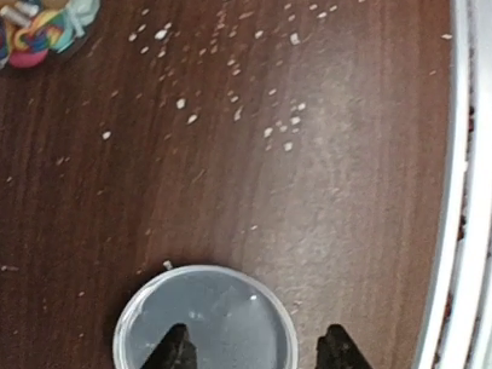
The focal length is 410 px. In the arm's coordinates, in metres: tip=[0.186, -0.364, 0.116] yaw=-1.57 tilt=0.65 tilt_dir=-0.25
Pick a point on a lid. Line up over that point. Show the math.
Lid: at (239, 326)
Going straight down, the gripper lands at: (218, 279)
Offset right in the picture ~ 0.012 m
Offset up in the picture ~ -0.026 m
Picture right, in the arm's axes = (cos(yaw), sin(yaw)) = (cos(-1.57), sin(-1.57)) = (0.001, -1.000)
Picture up, in the arm's axes = (-sin(yaw), cos(yaw)) = (1.000, 0.001)
Move = offset right * picture right + offset up * picture up = 0.012 * (0.001, -1.000) + (-0.026) * (1.000, 0.001) = (-0.026, -0.012) m
Target = tip + move = (0.186, -0.364) + (-0.026, -0.012) = (0.160, -0.376) m
Length of the move = sqrt((-0.026)**2 + (-0.012)**2) = 0.029 m
Already lined up (within 0.02 m)? 0.029 >= 0.02, so no
